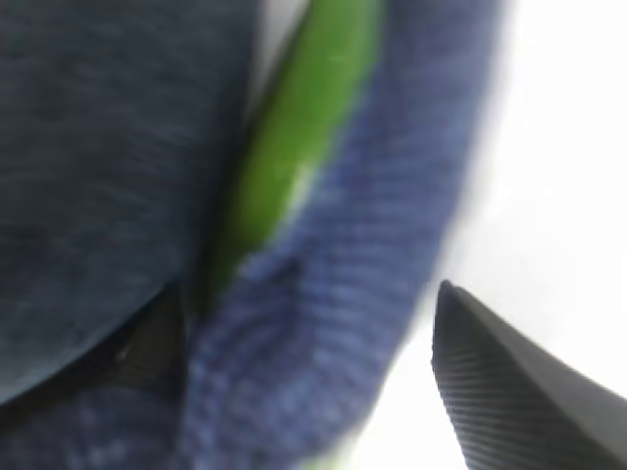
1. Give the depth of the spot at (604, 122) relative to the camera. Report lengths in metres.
About 0.104 metres.
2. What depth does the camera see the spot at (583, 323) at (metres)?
About 0.111 metres.
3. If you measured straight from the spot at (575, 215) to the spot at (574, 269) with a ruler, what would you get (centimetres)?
About 1.2 centimetres.
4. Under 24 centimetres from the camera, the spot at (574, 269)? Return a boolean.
True
